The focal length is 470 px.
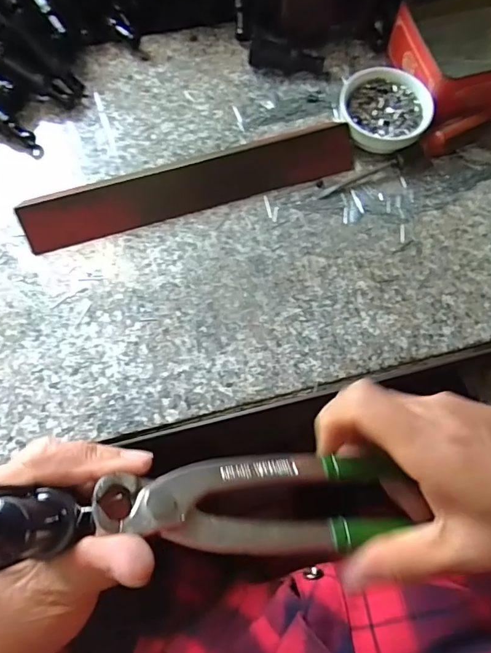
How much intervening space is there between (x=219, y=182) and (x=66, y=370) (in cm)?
18.3

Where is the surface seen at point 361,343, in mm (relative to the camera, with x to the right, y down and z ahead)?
(83, 13, 339)

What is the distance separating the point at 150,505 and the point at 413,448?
109 mm

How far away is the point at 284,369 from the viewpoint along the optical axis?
0.33 metres

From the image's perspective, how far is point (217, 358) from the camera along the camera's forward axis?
334mm

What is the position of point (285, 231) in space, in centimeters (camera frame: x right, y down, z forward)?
(3.1, -7.4, 37.2)

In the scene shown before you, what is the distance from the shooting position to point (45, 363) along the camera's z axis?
331 millimetres

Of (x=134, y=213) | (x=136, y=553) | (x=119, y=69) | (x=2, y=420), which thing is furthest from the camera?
(x=119, y=69)

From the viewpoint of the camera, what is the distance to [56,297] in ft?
1.14

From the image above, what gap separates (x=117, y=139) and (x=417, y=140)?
0.25 metres

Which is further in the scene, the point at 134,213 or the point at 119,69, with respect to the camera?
the point at 119,69

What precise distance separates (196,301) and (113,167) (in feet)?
0.47

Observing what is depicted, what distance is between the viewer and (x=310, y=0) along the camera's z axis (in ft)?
2.35

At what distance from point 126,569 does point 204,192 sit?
287 mm

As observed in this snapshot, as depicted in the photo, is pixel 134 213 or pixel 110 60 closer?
pixel 134 213

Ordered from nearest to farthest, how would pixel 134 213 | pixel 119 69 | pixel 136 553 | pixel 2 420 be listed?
pixel 136 553, pixel 2 420, pixel 134 213, pixel 119 69

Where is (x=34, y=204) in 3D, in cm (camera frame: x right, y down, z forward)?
(-15.5, -8.9, 35.0)

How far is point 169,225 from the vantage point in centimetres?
37.2

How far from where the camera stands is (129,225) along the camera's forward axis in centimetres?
37.2

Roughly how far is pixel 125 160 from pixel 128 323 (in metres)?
0.15

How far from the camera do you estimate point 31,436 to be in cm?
31.4

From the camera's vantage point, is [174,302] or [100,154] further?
[100,154]

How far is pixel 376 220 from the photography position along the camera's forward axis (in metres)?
0.38
